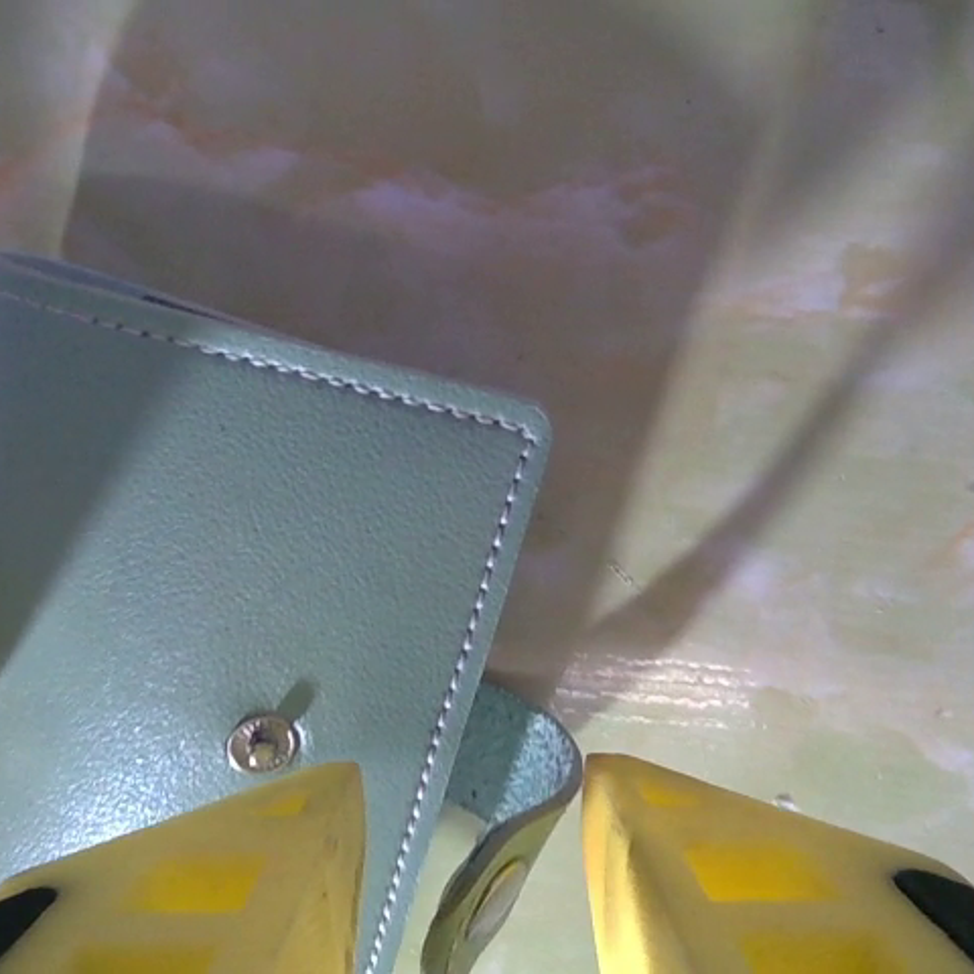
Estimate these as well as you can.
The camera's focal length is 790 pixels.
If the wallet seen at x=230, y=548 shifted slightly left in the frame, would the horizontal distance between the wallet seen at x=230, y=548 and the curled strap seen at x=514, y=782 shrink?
no
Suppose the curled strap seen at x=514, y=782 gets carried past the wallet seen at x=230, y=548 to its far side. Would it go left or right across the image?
left
